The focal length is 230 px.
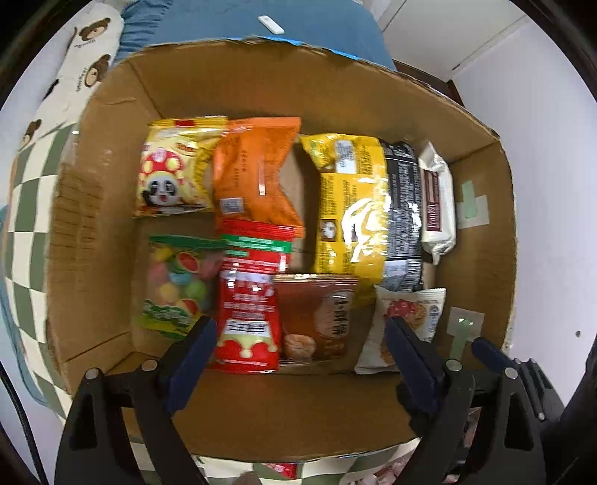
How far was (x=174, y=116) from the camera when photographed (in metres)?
0.165

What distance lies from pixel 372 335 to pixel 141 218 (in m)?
0.250

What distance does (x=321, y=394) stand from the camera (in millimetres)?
168

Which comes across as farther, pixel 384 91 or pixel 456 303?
pixel 456 303

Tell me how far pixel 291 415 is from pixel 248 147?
0.690ft

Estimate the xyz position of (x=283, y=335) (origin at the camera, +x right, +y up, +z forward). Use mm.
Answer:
(-15, -69, 188)

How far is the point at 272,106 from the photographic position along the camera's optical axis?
0.163 metres

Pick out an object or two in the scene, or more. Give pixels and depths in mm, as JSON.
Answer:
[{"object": "yellow-black bag", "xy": [358, 209], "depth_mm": 177}, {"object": "candy bag", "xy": [175, 284], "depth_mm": 156}, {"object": "cardboard box", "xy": [481, 261], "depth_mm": 171}, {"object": "orange pack", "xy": [258, 172], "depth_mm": 170}, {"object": "red packet", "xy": [246, 321], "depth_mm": 184}, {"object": "white cranberry oat cookie packet", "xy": [419, 312], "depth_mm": 184}]

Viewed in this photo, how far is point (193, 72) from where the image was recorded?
0.379 feet

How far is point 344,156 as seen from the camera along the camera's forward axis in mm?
176

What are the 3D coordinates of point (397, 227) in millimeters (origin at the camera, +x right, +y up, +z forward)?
(84, 24, 184)

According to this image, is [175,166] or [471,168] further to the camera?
[471,168]

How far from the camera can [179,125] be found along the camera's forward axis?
0.146 meters

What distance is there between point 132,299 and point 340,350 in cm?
20.6

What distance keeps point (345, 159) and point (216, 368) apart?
0.218 meters

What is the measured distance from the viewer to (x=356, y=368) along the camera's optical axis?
19.6cm

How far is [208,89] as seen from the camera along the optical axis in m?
0.137
